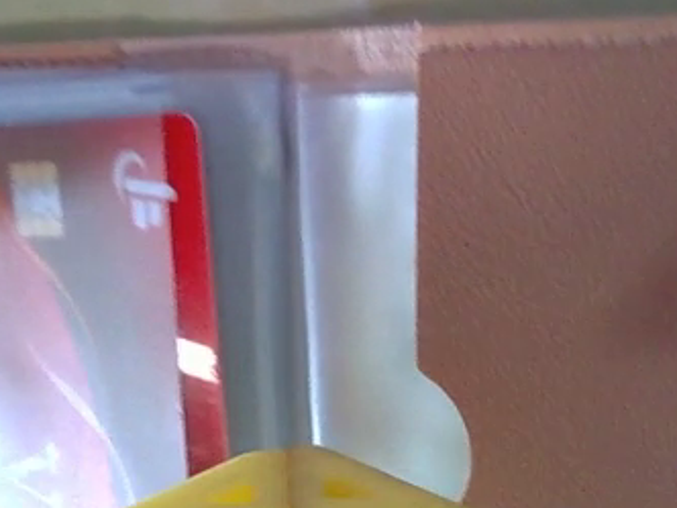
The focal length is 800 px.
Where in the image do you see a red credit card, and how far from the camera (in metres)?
[33, 300], 0.127 metres

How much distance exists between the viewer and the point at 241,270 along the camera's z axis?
112mm

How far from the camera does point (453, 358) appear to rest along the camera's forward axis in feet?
0.352

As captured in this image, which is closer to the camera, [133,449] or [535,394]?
[535,394]

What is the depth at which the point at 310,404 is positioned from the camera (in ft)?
0.378

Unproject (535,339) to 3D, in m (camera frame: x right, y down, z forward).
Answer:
(0.025, 0.011, 0.104)

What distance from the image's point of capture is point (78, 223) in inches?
4.74

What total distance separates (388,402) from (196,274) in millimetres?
32

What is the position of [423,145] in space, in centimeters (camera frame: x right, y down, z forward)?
(1.1, -1.4, 10.3)

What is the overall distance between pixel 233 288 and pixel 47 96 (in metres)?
0.042

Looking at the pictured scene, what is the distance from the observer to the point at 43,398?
130mm

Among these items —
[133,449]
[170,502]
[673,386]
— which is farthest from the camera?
[133,449]

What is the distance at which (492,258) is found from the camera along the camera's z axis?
0.103 meters

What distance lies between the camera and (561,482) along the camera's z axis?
107mm

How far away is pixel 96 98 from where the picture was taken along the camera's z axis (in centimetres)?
11.5

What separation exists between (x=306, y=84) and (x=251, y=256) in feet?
0.082

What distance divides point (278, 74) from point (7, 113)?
0.152 feet

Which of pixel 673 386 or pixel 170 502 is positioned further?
pixel 673 386
